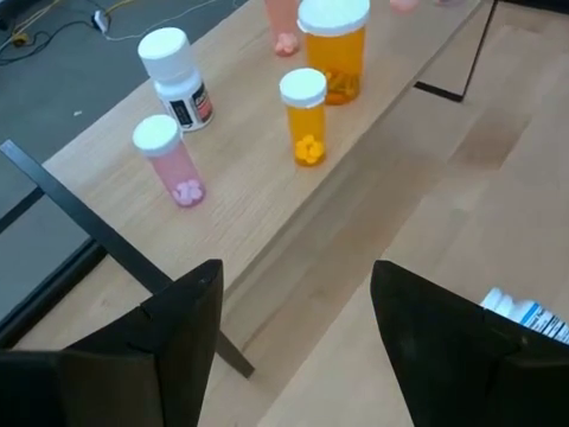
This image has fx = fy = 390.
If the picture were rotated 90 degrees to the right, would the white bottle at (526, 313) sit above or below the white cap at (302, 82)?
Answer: below
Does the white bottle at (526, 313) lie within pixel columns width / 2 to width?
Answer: yes
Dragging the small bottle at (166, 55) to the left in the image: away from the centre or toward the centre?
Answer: away from the centre
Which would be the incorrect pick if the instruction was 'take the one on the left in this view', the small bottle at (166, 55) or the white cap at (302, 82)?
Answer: the white cap
